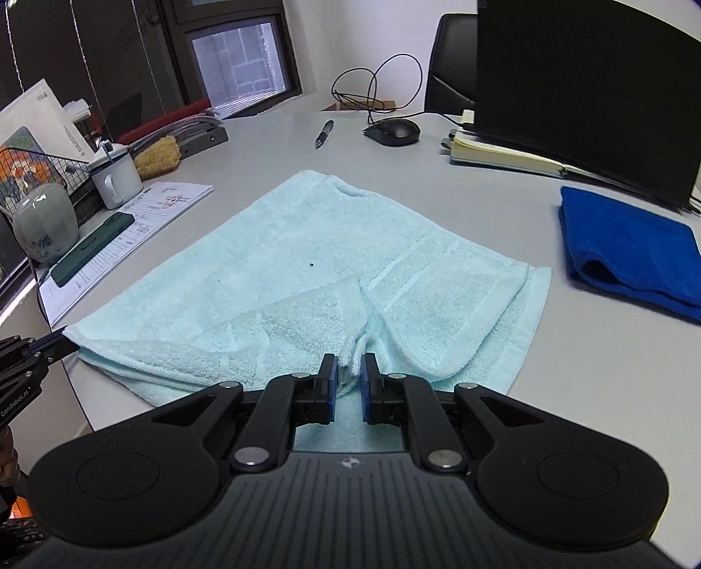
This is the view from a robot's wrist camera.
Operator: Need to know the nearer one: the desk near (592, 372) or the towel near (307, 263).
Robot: The desk
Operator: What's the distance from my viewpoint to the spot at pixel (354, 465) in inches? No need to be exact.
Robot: 2in
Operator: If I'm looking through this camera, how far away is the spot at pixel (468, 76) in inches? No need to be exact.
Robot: 28in
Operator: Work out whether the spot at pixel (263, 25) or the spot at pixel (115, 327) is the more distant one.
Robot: The spot at pixel (263, 25)
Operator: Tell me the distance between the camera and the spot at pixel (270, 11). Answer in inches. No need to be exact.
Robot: 48in
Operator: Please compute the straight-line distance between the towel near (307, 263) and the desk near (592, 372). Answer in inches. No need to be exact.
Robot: 8in
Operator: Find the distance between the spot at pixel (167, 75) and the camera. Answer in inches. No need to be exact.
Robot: 38in
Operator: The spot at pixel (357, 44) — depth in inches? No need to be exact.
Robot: 58in
